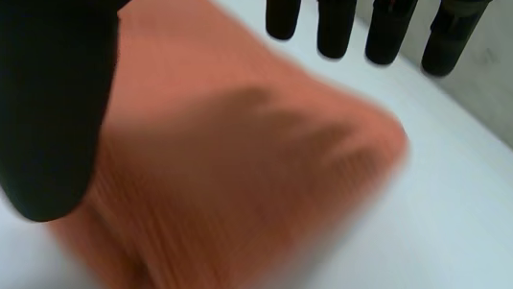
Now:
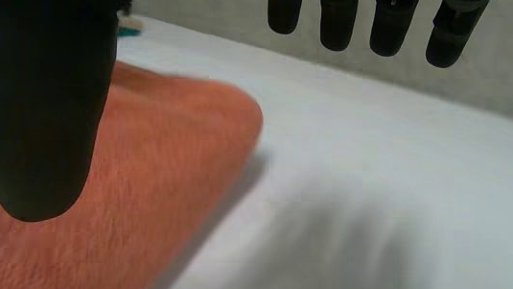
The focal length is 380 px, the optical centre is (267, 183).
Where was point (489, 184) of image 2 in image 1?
[456, 185]
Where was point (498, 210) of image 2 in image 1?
[452, 207]
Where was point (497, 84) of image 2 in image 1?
[510, 107]
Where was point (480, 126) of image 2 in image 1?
[476, 138]
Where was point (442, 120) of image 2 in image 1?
[443, 117]
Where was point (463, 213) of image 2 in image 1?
[420, 195]
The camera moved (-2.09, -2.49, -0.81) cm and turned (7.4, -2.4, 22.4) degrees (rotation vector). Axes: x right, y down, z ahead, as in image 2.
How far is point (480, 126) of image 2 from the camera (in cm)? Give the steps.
Match in image 1: (476, 138)
Lens distortion: small
With the camera's turn undone = (476, 138) rotated by (-7.4, 2.4, -22.4) degrees = (468, 106)
Disparity in y = 106 - 126 = -20 px
Pixels from centre = 106 - 183 = -77 px
Depth = (focal length × move down - pixels from centre × move ahead) / disparity = (380 × (-2.49) - (-77) × (-0.81)) / (-20) = (-946.2 - 62.37) / (-20) = -1008.57 / (-20) = 50.4 cm
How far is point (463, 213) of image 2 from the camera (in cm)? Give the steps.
Match in image 1: (420, 195)
Lens distortion: small
With the camera's turn undone = (420, 195) rotated by (-7.4, 2.4, -22.4) degrees = (441, 180)
Disparity in y = 180 - 213 = -33 px
Pixels from centre = 180 - 183 = -3 px
Depth = (focal length × move down - pixels from centre × move ahead) / disparity = (380 × (-2.49) - (-3) × (-0.81)) / (-33) = (-946.2 - 2.43) / (-33) = -948.63 / (-33) = 28.7 cm
